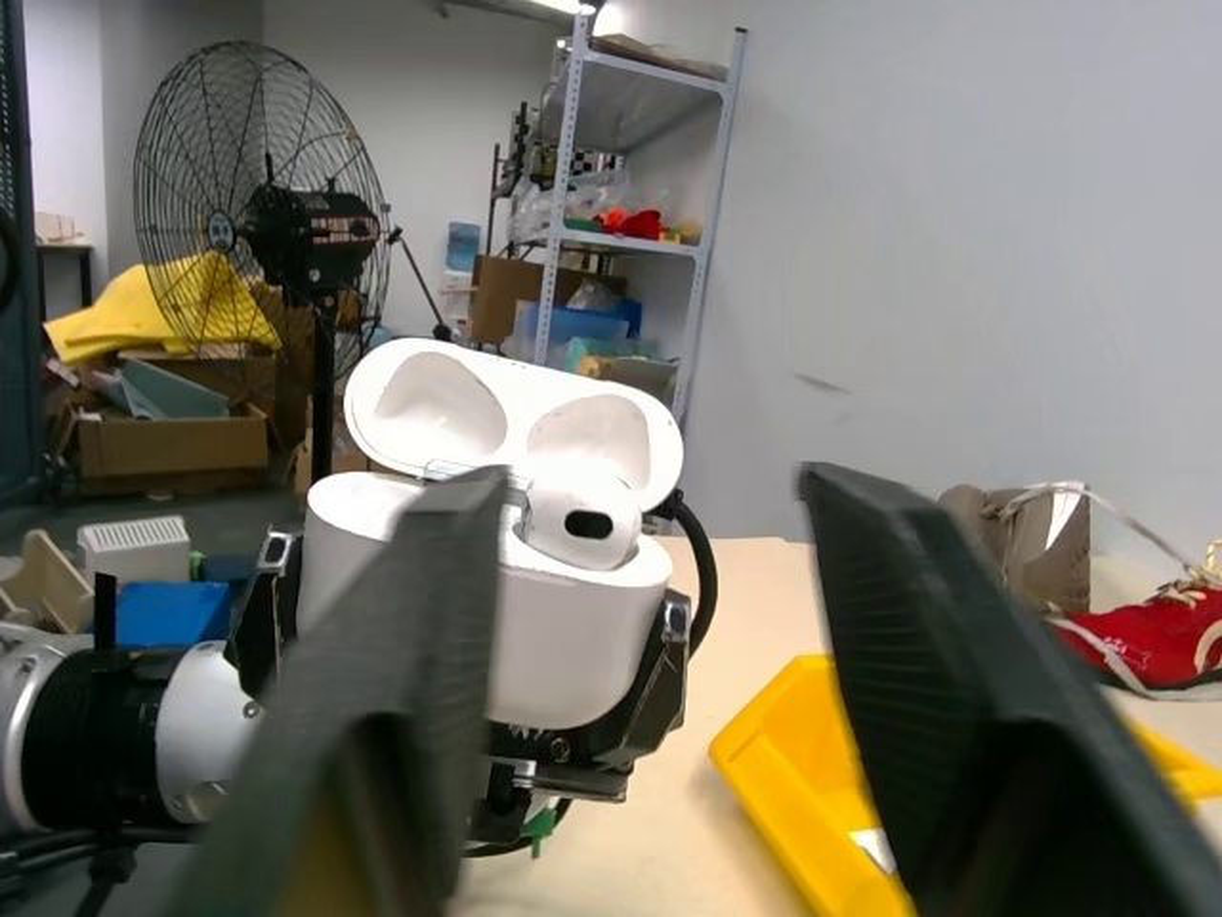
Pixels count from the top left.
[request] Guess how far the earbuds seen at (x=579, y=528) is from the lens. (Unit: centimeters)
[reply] 14.9 centimeters.
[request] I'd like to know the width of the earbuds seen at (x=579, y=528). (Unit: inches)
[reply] 1.0 inches.
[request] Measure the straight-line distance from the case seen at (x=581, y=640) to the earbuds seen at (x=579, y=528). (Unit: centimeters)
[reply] 2.3 centimeters.
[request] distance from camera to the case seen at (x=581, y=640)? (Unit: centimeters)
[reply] 15.0 centimeters.
